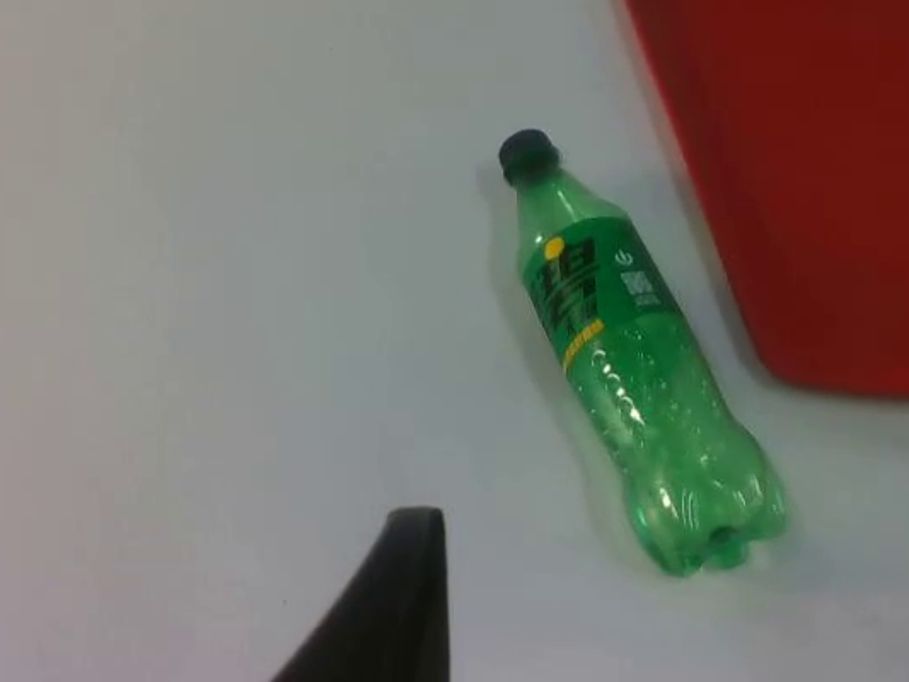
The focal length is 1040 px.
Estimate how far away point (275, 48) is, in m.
0.641
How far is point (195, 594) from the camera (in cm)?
43.0
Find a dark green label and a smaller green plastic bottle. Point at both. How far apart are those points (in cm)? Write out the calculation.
Dark green label: at (592, 295), depth: about 46.1 cm
Smaller green plastic bottle: at (631, 362), depth: about 44.6 cm
Offset in the image plane: about 3.2 cm
Depth offset = 46.1 - 44.6 = 1.5 cm
Distance = sqrt(offset in the image plane^2 + depth offset^2) = sqrt(3.2^2 + 1.5^2) = 3.5 cm
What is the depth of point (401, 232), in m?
0.553
